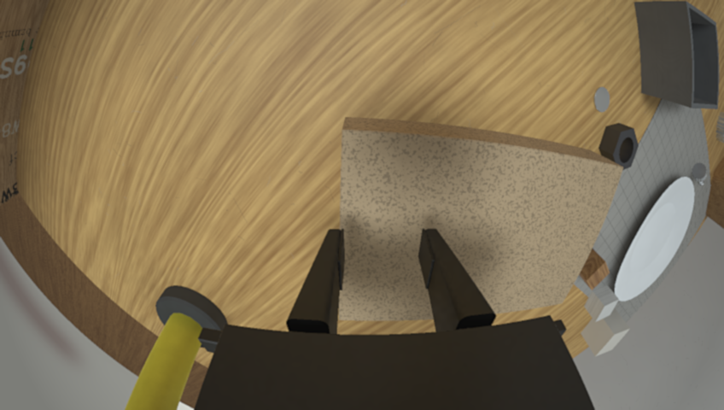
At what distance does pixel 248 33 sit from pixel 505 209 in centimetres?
20.2

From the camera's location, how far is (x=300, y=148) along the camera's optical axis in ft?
0.600

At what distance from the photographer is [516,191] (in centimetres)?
15.1

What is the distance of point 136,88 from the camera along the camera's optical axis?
15.2 centimetres

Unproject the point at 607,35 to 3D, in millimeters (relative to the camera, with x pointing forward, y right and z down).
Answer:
(135, 211, -146)

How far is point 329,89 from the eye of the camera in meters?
0.165

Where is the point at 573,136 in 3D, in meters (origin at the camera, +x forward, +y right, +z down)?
(0.178, 0.178, -0.058)

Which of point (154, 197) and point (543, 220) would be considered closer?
point (543, 220)

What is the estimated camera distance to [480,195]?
15.2 centimetres

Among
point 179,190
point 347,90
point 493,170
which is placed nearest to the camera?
point 493,170

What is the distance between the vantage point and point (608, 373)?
1.425 ft

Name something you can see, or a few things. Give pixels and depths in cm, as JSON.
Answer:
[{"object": "coin", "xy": [601, 99], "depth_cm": 16.0}, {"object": "nut", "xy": [614, 143], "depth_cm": 16.3}, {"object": "cube", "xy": [593, 270], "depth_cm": 21.4}, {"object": "plate", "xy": [656, 240], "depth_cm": 23.5}, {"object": "box", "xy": [477, 207], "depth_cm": 15.6}, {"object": "block", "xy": [604, 333], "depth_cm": 26.8}]

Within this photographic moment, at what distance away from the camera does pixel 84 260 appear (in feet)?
0.765

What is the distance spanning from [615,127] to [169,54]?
0.371 m

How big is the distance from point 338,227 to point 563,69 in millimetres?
221

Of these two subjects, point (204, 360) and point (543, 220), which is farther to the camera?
point (204, 360)

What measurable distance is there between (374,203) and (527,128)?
13.4cm

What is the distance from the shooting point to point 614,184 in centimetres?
15.0
